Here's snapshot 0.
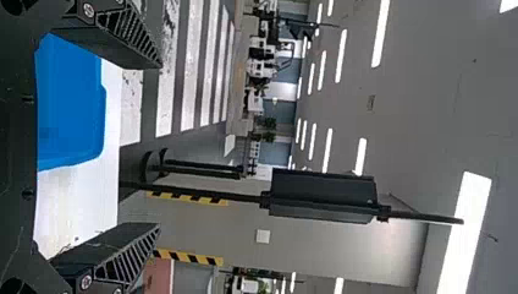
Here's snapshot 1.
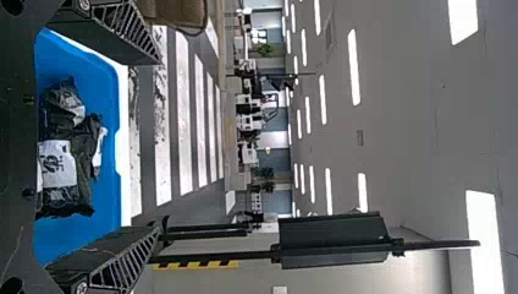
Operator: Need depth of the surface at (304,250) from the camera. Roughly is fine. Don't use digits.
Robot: One hundred sixty-six centimetres.
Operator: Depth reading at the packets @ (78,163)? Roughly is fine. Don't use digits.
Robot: Thirty-eight centimetres.
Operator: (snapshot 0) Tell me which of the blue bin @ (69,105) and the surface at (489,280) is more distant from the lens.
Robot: The surface at (489,280).
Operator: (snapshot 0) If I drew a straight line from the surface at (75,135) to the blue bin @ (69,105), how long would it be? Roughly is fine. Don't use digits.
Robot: Five centimetres.
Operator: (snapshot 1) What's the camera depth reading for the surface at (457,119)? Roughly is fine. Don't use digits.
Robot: Two hundred sixteen centimetres.
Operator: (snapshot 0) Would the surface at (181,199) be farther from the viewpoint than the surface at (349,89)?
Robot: No.
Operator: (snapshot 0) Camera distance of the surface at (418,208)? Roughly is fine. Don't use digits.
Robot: Two hundred sixty-two centimetres.
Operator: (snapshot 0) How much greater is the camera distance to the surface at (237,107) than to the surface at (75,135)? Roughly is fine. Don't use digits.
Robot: Six hundred seventy-three centimetres.
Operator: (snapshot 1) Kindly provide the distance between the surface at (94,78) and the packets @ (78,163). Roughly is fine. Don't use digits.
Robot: Eighteen centimetres.
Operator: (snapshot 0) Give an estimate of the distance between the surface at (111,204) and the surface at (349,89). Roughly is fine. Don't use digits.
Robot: Five hundred fifty-six centimetres.
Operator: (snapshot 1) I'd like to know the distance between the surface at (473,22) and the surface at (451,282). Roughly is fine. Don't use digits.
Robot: Two hundred fifteen centimetres.
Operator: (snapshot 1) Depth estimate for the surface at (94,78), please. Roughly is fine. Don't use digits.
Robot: Forty-eight centimetres.
